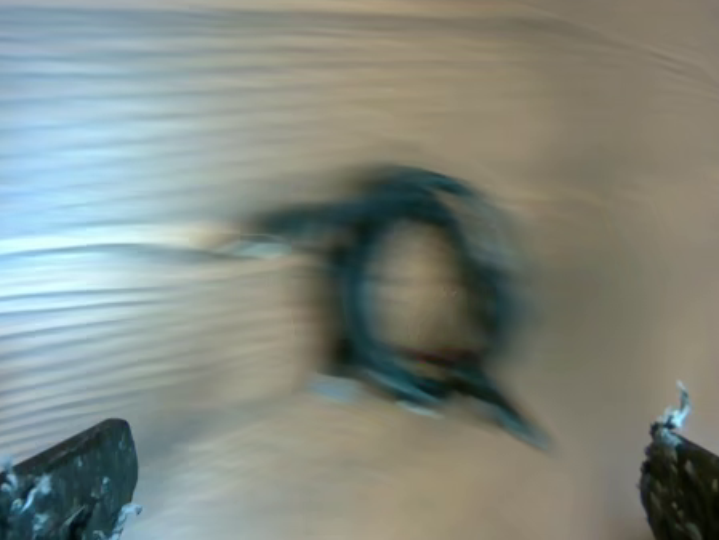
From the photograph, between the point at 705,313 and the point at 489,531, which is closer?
the point at 489,531

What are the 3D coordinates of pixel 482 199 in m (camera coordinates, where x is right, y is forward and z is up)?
(0.071, 0.296, 0.041)

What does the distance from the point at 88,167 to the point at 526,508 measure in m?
0.32

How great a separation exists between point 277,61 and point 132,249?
9.5 centimetres

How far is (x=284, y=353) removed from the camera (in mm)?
219

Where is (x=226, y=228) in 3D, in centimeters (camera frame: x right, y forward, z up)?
(-5.0, 20.2, 1.6)

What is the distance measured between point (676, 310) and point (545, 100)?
28.3 cm

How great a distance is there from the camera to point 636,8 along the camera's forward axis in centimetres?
41.6

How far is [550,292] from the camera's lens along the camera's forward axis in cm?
34.3

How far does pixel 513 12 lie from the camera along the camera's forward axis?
311 millimetres

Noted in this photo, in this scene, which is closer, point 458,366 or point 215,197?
point 215,197

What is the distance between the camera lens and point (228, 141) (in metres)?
0.20

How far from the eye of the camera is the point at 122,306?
0.18 meters

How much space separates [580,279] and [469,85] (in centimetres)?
16.8

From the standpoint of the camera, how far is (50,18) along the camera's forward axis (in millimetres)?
166

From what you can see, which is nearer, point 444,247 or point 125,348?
point 125,348

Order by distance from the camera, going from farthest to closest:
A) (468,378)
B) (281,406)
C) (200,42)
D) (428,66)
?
(468,378) → (428,66) → (281,406) → (200,42)

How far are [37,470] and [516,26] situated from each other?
1.081ft

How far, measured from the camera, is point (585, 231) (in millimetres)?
371

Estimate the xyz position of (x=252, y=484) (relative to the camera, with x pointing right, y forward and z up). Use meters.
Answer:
(-0.043, 0.211, -0.086)

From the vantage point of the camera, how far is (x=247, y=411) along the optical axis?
0.21m

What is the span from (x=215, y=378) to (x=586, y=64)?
0.34 metres

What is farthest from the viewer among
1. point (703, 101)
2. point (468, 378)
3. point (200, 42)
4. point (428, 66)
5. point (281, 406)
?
point (703, 101)
